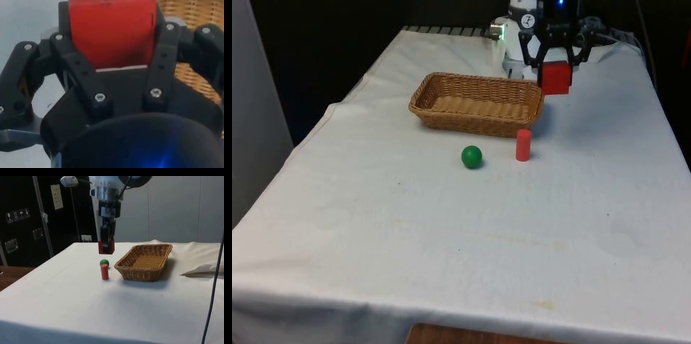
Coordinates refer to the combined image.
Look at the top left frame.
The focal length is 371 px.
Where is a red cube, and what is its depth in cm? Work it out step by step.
Pixel: (111, 11)
Edges: (70, 21), (156, 13)
Size in pixels = sqrt((156 - 70)^2 + (21 - 13)^2) = 86 px
Real size: about 4.2 cm
Distance = focal length * real size / size in pixels = 371 * 4.2 / 86 = 18.1 cm
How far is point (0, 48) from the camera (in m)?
0.439
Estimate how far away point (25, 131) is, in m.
0.150
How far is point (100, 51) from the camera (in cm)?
19.1
